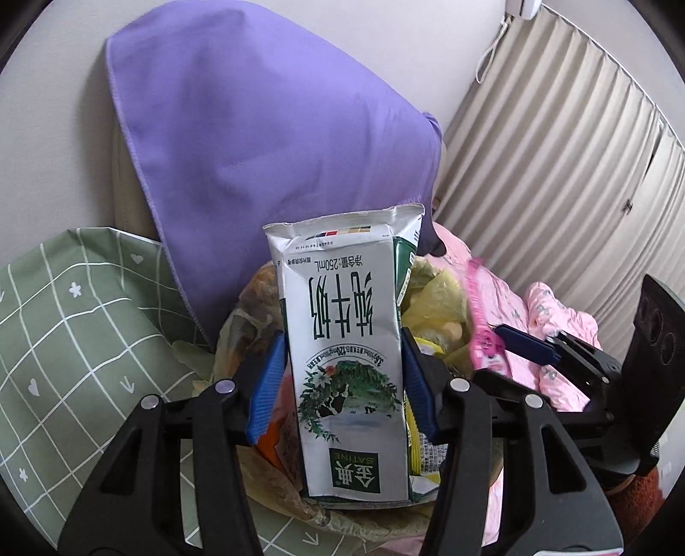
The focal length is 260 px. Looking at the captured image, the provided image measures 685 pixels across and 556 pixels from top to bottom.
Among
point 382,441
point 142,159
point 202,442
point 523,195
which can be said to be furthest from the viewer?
point 523,195

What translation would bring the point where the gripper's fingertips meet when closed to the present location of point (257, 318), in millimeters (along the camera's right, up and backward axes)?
(-48, 8, -19)

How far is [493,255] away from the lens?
1703 millimetres

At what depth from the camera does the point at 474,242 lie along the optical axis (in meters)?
1.749

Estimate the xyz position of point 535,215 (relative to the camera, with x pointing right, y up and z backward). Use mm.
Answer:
(1345, 398, -1409)

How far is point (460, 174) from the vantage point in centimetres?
161.0

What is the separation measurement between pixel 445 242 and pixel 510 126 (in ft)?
3.381

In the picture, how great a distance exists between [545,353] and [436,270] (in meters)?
0.119

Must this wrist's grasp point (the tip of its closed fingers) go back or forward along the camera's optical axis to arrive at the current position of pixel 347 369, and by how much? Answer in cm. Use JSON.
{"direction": "back", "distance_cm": 2.5}

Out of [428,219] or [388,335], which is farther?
[428,219]

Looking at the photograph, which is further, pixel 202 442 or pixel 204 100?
pixel 204 100

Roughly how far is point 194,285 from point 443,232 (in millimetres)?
1259

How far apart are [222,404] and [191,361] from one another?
177 mm

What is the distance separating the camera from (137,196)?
0.562 feet

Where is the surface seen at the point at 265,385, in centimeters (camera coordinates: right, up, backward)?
(-2.6, -3.9, -8.4)

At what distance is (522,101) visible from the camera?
111.9cm

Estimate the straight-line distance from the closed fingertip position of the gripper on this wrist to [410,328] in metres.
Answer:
0.110

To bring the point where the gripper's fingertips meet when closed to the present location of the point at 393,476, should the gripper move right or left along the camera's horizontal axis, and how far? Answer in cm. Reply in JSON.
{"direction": "right", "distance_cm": 2.4}

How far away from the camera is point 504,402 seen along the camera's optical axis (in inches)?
2.69

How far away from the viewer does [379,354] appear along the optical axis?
0.103 m

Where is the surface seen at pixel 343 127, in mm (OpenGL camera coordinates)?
(5, 160, -257)

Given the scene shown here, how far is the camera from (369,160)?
315 millimetres

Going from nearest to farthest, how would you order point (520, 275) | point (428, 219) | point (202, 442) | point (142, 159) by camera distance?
point (202, 442) → point (142, 159) → point (428, 219) → point (520, 275)

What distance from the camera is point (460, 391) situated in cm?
7.0

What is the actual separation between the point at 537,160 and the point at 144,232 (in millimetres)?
1956

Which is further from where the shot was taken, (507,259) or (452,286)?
(507,259)

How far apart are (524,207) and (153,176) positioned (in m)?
1.941
